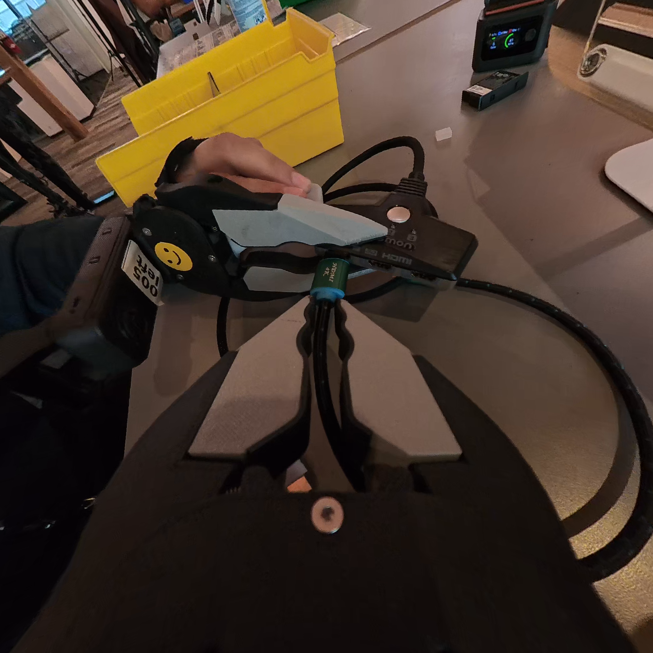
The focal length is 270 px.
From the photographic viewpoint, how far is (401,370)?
88 millimetres

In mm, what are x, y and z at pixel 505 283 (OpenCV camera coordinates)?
(131, -31, 200)

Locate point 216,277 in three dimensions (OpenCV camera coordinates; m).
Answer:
(-0.081, -0.036, 0.201)

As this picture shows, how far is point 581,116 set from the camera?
262mm

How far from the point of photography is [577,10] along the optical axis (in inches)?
6.64

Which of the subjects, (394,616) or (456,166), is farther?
(456,166)

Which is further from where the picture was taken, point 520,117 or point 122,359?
point 520,117

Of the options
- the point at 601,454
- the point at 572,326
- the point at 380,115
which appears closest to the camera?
the point at 601,454

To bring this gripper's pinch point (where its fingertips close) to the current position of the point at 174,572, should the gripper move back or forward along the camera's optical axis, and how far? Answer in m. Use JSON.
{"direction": "back", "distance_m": 0.110}

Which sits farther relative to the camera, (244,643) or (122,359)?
(122,359)

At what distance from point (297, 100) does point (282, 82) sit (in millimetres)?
23

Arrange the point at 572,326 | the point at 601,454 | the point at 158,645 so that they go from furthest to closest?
1. the point at 572,326
2. the point at 601,454
3. the point at 158,645

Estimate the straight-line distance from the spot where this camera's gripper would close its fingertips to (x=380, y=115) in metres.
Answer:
0.35

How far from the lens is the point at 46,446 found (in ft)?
1.05

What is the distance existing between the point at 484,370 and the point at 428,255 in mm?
83

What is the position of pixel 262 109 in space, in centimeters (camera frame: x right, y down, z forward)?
(-7.1, -23.8, 30.0)

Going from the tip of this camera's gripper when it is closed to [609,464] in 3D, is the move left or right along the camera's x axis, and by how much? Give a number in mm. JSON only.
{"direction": "right", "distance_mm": 142}

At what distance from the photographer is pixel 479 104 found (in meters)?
0.31

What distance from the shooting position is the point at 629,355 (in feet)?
0.52

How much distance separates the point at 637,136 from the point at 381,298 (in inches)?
10.09

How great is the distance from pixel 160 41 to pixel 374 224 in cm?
435.5

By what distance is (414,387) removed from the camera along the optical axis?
8.2cm

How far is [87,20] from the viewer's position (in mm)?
4278

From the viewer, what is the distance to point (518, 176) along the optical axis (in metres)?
0.25

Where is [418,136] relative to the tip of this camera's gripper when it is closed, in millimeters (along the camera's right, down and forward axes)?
(108, -209, 168)

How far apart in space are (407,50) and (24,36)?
681.2 centimetres

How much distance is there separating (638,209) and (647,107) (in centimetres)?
10.5
